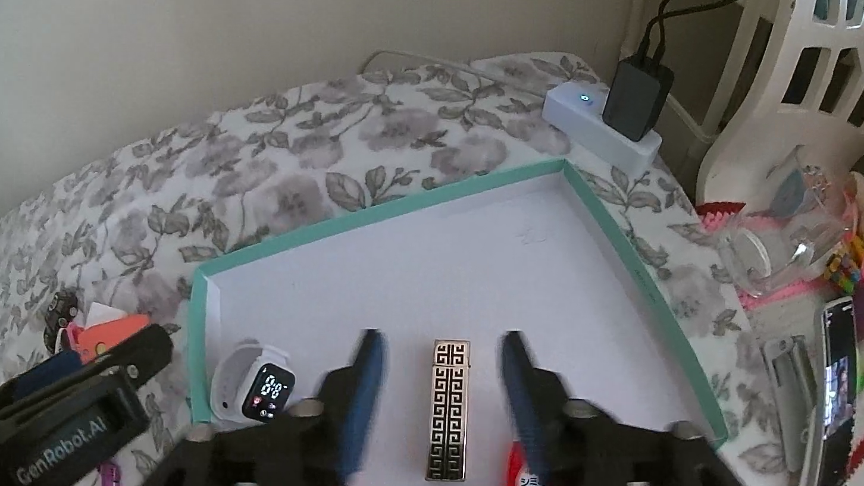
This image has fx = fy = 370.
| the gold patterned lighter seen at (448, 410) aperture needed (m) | 0.019 |
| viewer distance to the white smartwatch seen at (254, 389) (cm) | 17.2 |
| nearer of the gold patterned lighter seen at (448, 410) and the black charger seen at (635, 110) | gold patterned lighter |
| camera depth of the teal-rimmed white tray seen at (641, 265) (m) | 0.210 |
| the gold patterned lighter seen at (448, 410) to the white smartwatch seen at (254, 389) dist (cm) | 10.7 |
